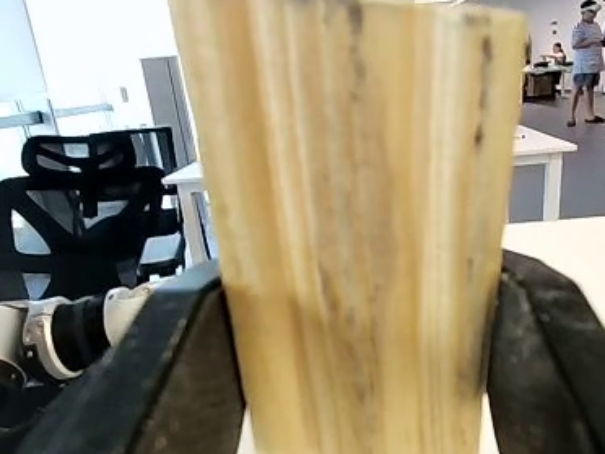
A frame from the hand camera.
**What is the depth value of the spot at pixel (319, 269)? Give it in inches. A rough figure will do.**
Looks like 3 in.

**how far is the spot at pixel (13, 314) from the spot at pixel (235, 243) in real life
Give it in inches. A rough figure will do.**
It comes to 16 in.

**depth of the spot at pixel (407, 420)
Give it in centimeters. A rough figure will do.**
8 cm.

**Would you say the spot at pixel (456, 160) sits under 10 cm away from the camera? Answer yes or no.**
yes

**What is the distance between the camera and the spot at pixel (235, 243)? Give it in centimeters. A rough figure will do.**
Somewhere near 8 cm.

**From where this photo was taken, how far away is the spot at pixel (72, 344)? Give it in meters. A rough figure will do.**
Somewhere near 0.42 m.

